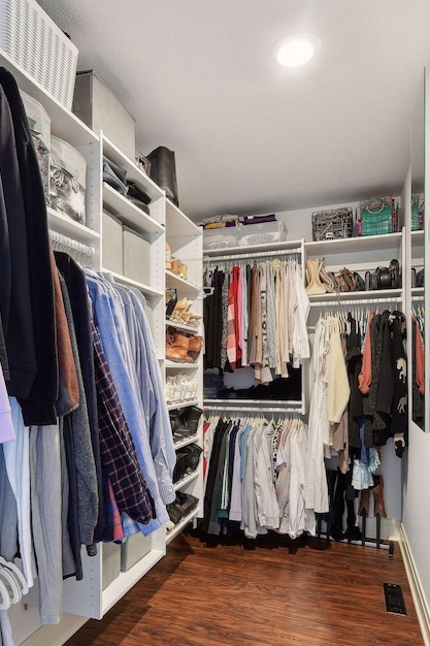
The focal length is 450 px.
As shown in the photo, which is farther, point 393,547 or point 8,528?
point 393,547

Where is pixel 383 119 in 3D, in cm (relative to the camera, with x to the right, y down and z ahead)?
(86, -105, 254)

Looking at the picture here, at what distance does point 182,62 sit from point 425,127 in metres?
1.03

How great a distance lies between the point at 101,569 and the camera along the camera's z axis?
1.63m

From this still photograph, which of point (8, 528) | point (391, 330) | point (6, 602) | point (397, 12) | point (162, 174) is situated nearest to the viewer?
point (6, 602)

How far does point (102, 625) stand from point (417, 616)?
1.57 metres

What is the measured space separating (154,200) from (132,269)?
0.52 metres

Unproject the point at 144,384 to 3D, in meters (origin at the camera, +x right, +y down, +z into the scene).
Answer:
(-0.28, 0.25, 1.79)

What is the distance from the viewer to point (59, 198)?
162 centimetres

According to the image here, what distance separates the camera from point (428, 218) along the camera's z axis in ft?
5.42

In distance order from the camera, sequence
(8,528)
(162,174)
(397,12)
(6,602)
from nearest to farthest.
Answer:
(6,602), (8,528), (397,12), (162,174)

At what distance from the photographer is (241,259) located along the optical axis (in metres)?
3.64

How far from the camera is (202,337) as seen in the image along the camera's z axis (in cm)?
334

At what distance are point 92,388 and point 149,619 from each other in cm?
148

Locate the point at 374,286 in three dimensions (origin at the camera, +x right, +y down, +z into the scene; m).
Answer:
(1.13, -0.25, 3.37)

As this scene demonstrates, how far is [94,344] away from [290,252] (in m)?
2.29

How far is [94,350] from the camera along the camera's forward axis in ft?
4.74

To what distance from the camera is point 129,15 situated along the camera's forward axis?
5.82 ft

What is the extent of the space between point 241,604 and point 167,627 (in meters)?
0.45

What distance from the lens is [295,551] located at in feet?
10.1

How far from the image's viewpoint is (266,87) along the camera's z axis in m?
2.22

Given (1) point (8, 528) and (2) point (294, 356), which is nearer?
(1) point (8, 528)

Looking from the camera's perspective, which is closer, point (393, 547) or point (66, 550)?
point (66, 550)
